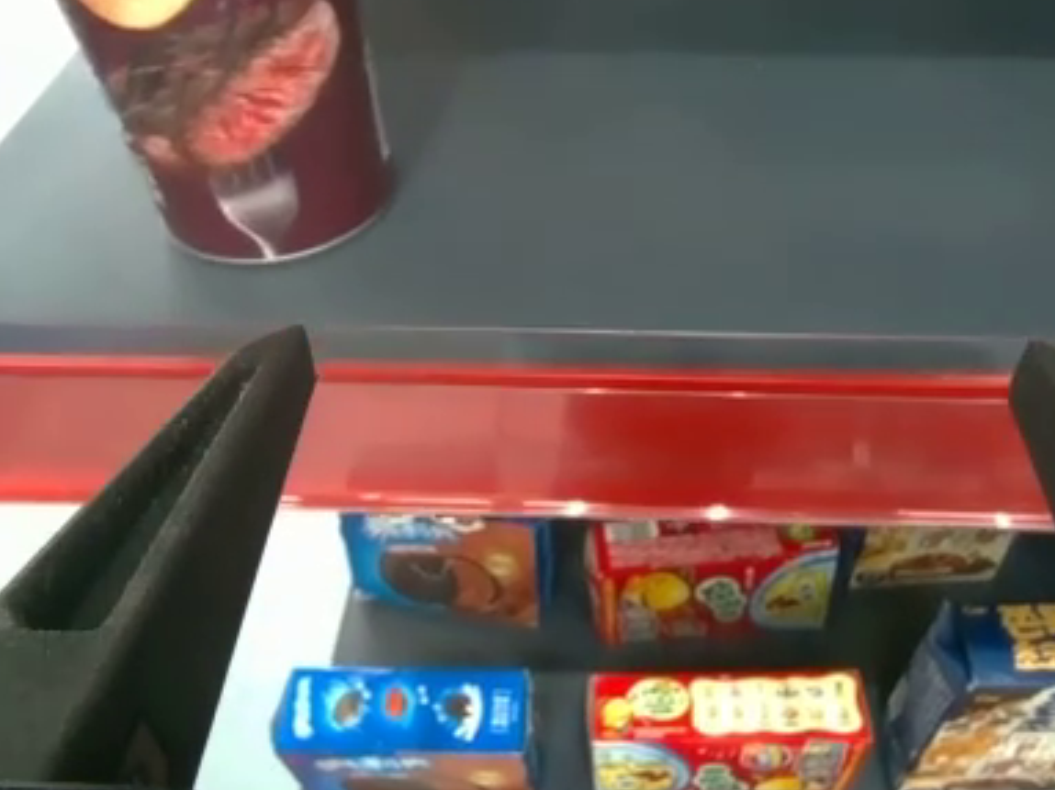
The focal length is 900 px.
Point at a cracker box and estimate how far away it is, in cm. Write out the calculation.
Position in the image: (758, 733)
Endpoints: (591, 737), (869, 733)
Span in the image = √((869 − 591)² + (737 − 733)²) = 278 px
True span ≈ 14.7 cm
Distance = focal length × true span ÷ span in the image = 900 × 14.7 ÷ 278 = 47.6 cm
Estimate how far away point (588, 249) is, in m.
0.23
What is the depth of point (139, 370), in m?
0.21
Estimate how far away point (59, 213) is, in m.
0.24
